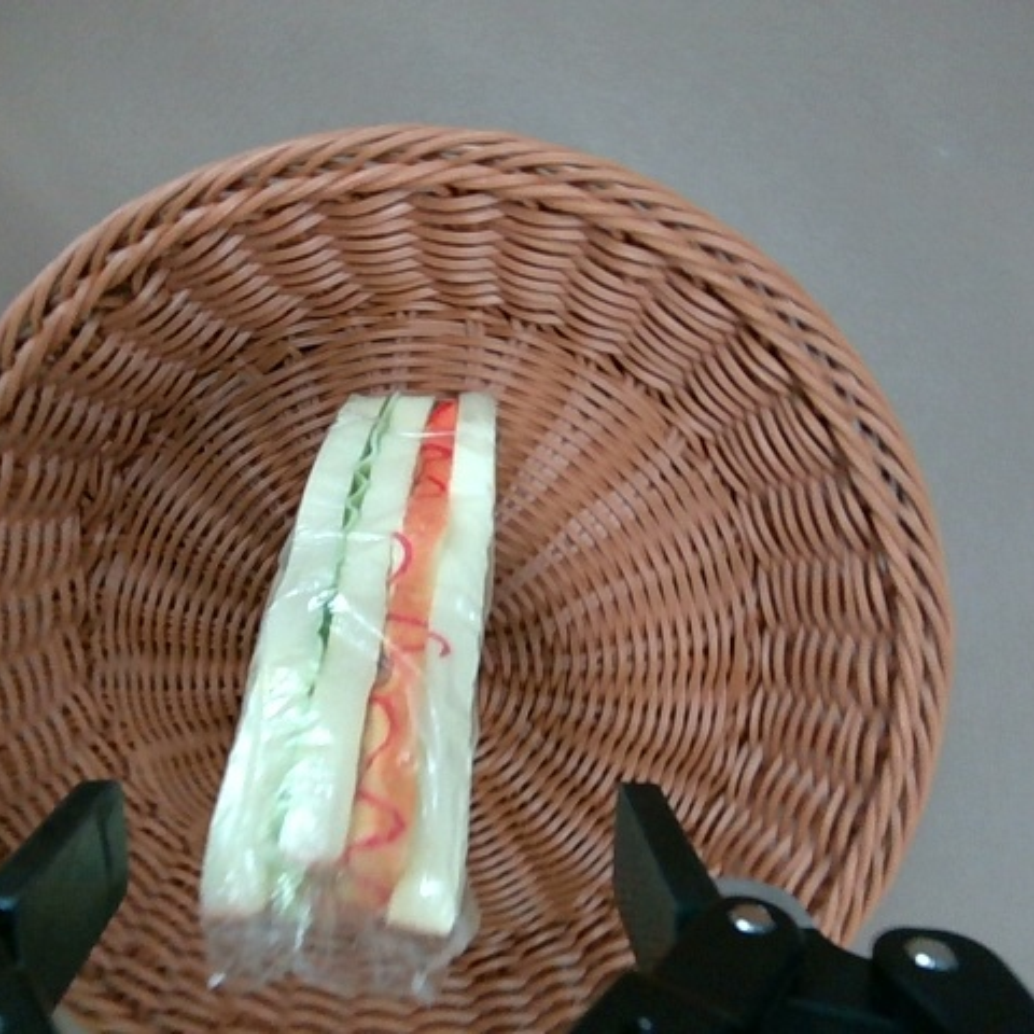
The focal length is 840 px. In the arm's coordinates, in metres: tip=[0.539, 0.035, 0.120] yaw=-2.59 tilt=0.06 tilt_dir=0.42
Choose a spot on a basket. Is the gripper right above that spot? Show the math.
Basket: pixel (714, 539)
Where the gripper would land: (378, 790)
Error right in the picture ~ 0.093 m
Error up in the picture ~ 0.032 m
Picture right, in the arm's axes = (cos(yaw), sin(yaw)) = (cos(-2.59), sin(-2.59)) = (-0.852, -0.524)
Picture up, in the arm's axes = (-sin(yaw), cos(yaw)) = (0.524, -0.852)
Move = error right * picture right + error up * picture up = 0.093 * (-0.852, -0.524) + 0.032 * (0.524, -0.852) = (-0.062, -0.076) m
Target = tip + move = (0.539, 0.035) + (-0.062, -0.076) = (0.477, -0.041) m
Distance to move = sqrt((-0.062)**2 + (-0.076)**2) = 0.098 m
Lined up (within 0.02 m)? 0.098 >= 0.02, so no
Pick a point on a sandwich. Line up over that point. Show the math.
Sandwich: pixel (380, 647)
Where the gripper would land: (378, 790)
Error right in the picture ~ -0.002 m
Error up in the picture ~ 0.021 m
Picture right, in the arm's axes = (cos(yaw), sin(yaw)) = (cos(-2.59), sin(-2.59)) = (-0.852, -0.524)
Picture up, in the arm's axes = (-sin(yaw), cos(yaw)) = (0.524, -0.852)
Move = error right * picture right + error up * picture up = -0.002 * (-0.852, -0.524) + 0.021 * (0.524, -0.852) = (0.013, -0.017) m
Target = tip + move = (0.539, 0.035) + (0.013, -0.017) = (0.552, 0.018) m
Distance to move = sqrt(0.013**2 + (-0.017)**2) = 0.021 m
Lined up before the move (within 0.02 m)? 0.021 >= 0.02, so no
